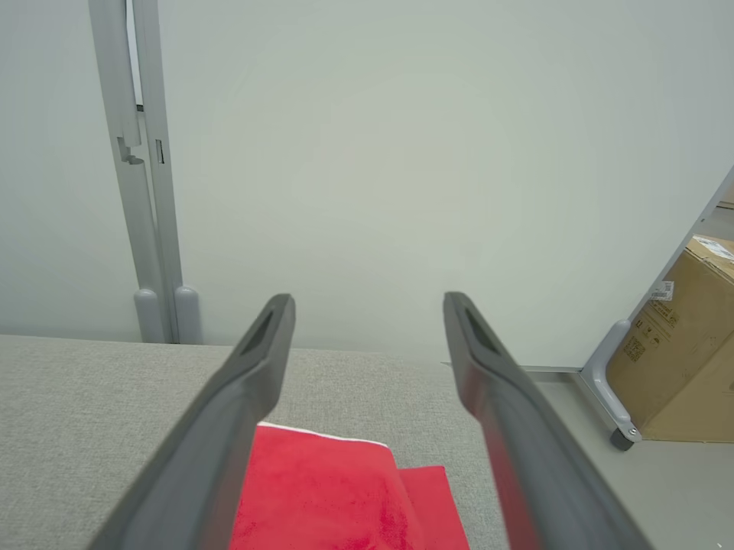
Q: Which is nearest the camera out of pixel (629, 439) and pixel (464, 203)? Format: JSON
A: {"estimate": "pixel (464, 203)"}
Q: What distance is pixel (312, 406) from the camera at in meters? Round it. Format: JSON
A: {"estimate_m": 0.34}
Q: How far is pixel (703, 405) from me, looking through this camera in meters? Round it. Format: JSON
A: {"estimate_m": 0.79}
Q: What is the distance between the camera and pixel (109, 473) in meters? Round it. Format: JSON
A: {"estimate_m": 0.25}
Q: Distance of pixel (618, 129) from the lens in meters? Round it. Format: JSON
A: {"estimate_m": 0.51}
Q: How far does the camera sit from pixel (30, 345) in meters? Round it. Format: JSON
A: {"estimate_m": 0.33}
